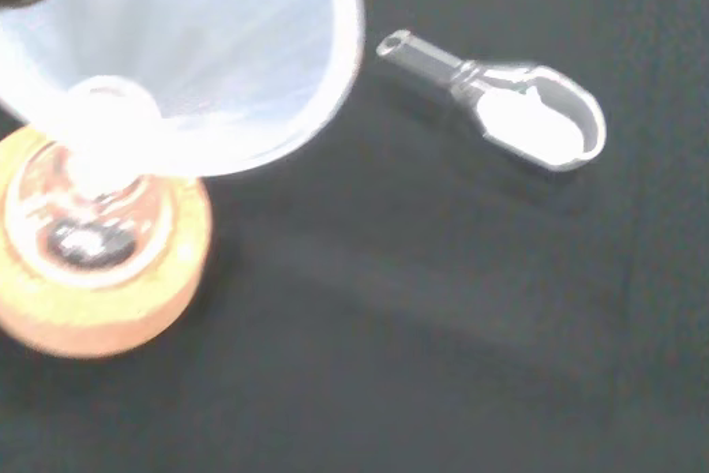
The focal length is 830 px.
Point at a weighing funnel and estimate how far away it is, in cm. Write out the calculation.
Pixel: (514, 108)
Edge pixels: (388, 36), (603, 148)
Size in the image = √((603 - 388)² + (148 - 36)²) = 242 px
Actual size ≈ 11.0 cm
Distance = focal length · actual size / size in the image = 830 · 11.0 / 242 = 37.7 cm
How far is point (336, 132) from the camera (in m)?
0.35
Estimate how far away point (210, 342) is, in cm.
30.6
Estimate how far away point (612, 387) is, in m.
0.35
